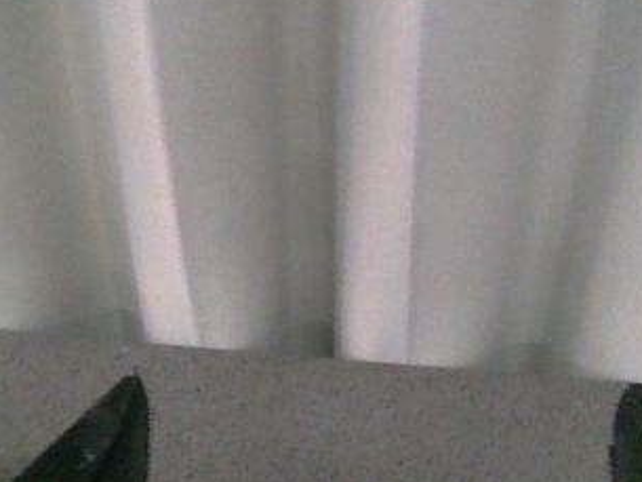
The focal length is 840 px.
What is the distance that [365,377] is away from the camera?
0.564 metres

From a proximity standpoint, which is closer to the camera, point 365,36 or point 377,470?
point 365,36

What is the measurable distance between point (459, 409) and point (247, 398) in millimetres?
137

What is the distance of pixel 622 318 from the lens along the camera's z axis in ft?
1.786

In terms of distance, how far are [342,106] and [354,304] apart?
144 mm

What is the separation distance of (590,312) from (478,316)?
72mm

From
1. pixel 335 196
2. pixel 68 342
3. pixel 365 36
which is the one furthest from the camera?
pixel 68 342

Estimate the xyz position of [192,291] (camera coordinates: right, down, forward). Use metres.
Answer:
(-0.084, 0.033, 0.551)

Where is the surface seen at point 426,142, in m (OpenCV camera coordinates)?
(0.057, -0.054, 0.459)

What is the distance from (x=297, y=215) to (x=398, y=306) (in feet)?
0.285

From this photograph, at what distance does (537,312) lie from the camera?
57.4 centimetres

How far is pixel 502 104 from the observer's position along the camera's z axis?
1.526ft

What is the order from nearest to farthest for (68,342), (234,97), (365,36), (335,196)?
(365,36), (234,97), (335,196), (68,342)

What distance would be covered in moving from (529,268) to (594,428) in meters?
0.107

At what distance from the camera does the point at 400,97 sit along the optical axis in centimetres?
44.5

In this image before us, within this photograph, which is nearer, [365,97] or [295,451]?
[365,97]

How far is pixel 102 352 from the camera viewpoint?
1.924 feet

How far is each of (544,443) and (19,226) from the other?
1.208ft

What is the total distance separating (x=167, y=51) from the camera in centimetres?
44.7

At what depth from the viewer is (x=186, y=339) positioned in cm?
58.4

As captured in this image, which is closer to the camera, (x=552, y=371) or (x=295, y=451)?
(x=295, y=451)

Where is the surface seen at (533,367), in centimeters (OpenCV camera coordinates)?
(15.1, 9.0, 60.3)

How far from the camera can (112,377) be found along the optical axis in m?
0.564
